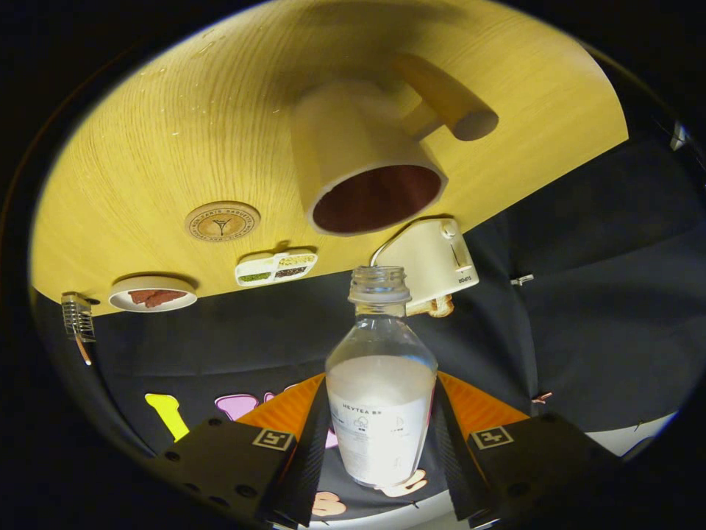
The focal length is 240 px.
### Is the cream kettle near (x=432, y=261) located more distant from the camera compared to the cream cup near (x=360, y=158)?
yes

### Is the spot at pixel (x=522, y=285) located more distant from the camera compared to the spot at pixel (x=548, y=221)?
yes

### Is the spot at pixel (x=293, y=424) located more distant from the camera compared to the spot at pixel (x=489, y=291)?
no

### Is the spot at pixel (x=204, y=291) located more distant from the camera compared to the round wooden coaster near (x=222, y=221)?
yes

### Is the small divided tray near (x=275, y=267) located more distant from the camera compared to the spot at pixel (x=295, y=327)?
no

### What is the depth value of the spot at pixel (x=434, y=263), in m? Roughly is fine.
0.44 m

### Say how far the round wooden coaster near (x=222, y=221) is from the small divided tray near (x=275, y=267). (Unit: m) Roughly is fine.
0.18 m

